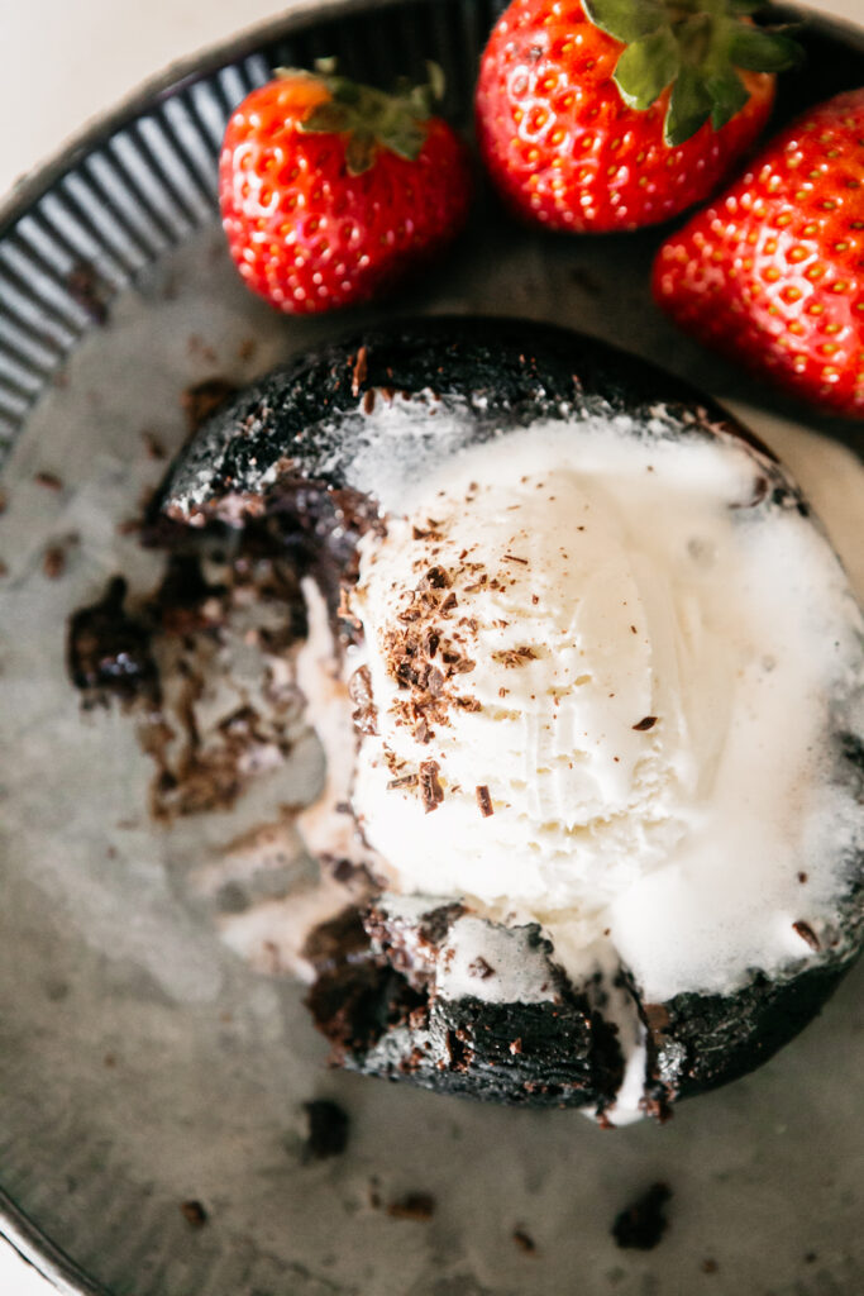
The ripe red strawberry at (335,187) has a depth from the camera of 15 centimetres.
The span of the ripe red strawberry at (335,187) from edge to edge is 3 centimetres.
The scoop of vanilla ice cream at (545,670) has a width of 5 centimetres.
